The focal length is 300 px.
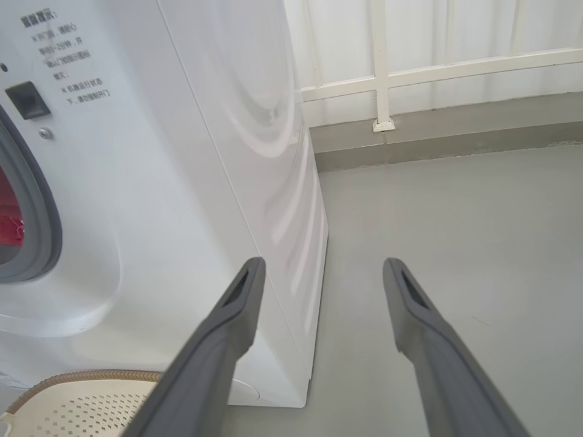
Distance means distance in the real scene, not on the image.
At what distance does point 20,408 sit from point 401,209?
2.591 ft

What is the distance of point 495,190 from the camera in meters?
0.707

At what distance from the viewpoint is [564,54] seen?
786 millimetres

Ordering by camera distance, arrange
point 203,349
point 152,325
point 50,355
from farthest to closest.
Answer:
point 50,355 > point 152,325 > point 203,349

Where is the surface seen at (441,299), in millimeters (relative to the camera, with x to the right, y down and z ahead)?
(275, 149, 526)

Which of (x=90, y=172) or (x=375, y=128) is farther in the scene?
(x=375, y=128)

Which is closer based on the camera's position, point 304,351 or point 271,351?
point 271,351

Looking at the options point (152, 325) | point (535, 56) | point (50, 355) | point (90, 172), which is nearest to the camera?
point (90, 172)

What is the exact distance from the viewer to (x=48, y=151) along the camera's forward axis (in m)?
0.231

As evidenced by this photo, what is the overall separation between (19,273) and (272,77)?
14.70 inches

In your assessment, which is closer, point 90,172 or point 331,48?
point 90,172

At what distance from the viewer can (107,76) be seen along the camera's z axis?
16.8cm

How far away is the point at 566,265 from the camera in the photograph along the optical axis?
501 millimetres

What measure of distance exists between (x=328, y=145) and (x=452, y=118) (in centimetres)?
41.6

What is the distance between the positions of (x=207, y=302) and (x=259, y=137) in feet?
0.588

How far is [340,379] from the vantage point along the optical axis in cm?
47.2

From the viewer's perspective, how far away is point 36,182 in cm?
25.3

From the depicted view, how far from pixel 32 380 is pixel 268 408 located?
1.379ft

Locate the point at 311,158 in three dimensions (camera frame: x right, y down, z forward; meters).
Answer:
(0.041, -0.121, 0.592)

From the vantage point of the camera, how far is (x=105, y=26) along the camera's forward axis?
154 mm

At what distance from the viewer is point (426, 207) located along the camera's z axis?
729mm

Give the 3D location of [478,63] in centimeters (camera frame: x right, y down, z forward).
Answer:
(56.0, -46.7, 83.6)

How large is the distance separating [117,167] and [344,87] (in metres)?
0.874
